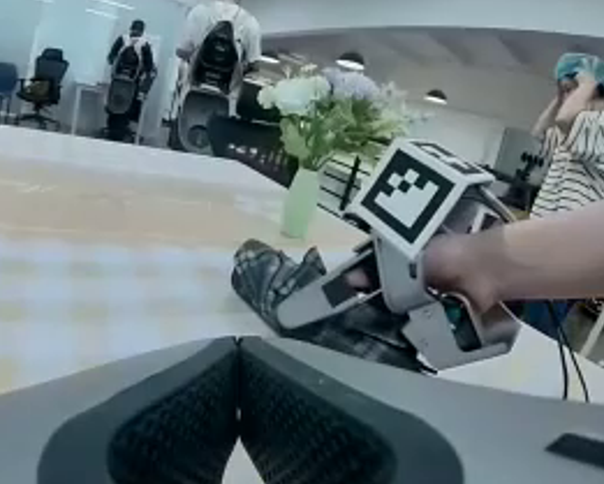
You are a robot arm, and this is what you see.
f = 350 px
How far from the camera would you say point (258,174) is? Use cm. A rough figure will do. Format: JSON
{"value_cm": 109}

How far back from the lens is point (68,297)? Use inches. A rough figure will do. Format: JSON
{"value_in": 11}

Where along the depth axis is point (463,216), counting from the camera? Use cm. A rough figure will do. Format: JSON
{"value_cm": 25}

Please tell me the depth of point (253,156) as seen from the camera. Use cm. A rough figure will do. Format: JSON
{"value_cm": 150}

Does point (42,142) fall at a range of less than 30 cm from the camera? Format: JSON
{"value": false}

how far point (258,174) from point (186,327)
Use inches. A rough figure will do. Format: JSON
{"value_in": 32}

